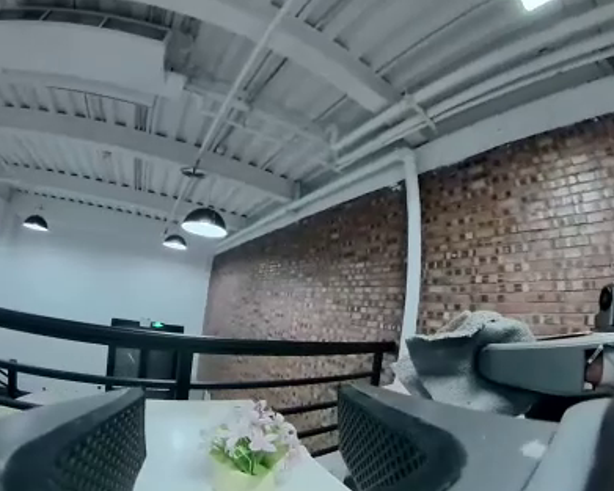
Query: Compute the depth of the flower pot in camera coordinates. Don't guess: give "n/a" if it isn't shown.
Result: 1.1 feet
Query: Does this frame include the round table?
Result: no
